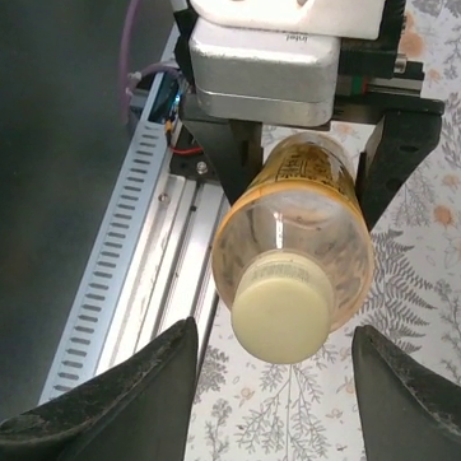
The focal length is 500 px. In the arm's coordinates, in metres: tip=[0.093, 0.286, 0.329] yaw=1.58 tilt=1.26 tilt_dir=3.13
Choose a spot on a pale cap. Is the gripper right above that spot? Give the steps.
Pale cap: pixel (278, 315)
Spot straight below the gripper: (274, 334)
Gap right in the image ≈ 0.001 m
Gap up in the image ≈ 0.004 m
Image right, in the arm's axes = (cos(yaw), sin(yaw)) = (cos(1.58), sin(1.58)) = (-0.009, 1.000)
Image up, in the arm's axes = (-sin(yaw), cos(yaw)) = (-1.000, -0.009)
Move = gap right * image right + gap up * image up = 0.001 * (-0.009, 1.000) + 0.004 * (-1.000, -0.009) = (-0.004, 0.001) m
Goal = tip + move = (0.093, 0.286) + (-0.004, 0.001) = (0.089, 0.287) m
Length of the move = sqrt((-0.004)^2 + 0.001^2) = 0.004 m
Lined up (within 0.02 m)? 0.004 < 0.02, so yes
